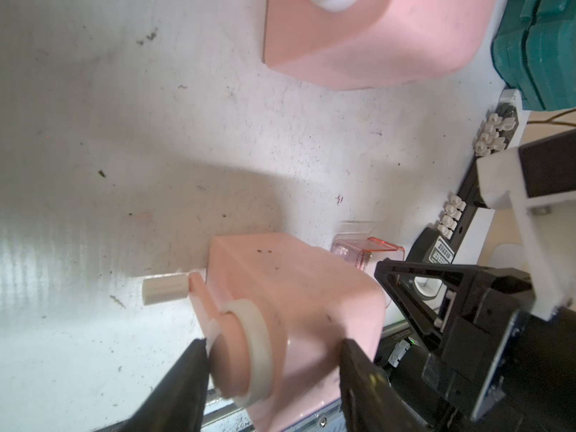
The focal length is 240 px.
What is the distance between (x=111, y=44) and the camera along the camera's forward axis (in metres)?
0.090

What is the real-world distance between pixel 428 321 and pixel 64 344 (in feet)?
0.763

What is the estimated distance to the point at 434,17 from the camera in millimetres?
80

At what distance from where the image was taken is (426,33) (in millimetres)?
82

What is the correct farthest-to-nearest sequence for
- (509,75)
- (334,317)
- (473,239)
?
1. (473,239)
2. (509,75)
3. (334,317)

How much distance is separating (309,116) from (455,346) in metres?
0.161

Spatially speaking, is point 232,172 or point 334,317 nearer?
point 334,317

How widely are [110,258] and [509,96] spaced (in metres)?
0.445

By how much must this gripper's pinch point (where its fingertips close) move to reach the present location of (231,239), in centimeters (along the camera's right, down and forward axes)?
(-2.6, -3.8, 3.7)

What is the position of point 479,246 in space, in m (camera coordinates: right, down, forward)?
(0.330, 0.050, 0.438)

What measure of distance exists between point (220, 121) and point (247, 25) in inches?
1.78

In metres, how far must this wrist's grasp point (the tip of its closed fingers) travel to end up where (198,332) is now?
0.074

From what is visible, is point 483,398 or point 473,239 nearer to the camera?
point 483,398

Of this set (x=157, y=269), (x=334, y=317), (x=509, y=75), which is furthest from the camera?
(x=509, y=75)

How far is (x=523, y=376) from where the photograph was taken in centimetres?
14.0

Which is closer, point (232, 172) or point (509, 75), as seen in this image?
point (232, 172)

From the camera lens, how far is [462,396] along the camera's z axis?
0.144 metres

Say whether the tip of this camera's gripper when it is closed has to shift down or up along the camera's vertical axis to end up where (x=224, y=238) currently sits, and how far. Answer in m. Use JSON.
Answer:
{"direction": "up", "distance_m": 0.039}

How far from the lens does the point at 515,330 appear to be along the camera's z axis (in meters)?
0.140

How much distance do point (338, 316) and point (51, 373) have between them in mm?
134

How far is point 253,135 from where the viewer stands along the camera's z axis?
0.134 m

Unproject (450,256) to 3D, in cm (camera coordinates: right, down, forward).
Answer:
(21.1, 5.0, 32.9)

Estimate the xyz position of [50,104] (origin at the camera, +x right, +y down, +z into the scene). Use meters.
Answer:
(-0.088, -0.039, 0.084)

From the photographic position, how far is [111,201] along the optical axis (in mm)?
103

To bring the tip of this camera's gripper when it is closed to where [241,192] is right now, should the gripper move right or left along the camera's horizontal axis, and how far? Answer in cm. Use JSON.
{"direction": "left", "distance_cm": 2.2}

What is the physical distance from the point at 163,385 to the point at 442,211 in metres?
0.336

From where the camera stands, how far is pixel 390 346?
1.015 ft
